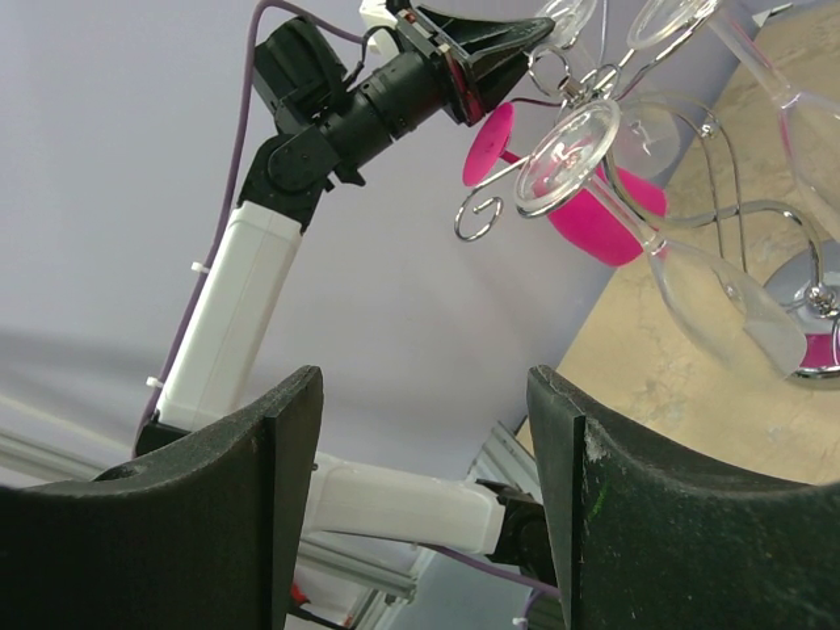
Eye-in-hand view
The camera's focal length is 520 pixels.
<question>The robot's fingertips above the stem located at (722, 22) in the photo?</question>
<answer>No</answer>
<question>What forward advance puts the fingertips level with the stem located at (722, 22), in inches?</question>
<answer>7.2 inches</answer>
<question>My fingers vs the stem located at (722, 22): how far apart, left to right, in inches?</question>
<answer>Right: 5.6 inches</answer>
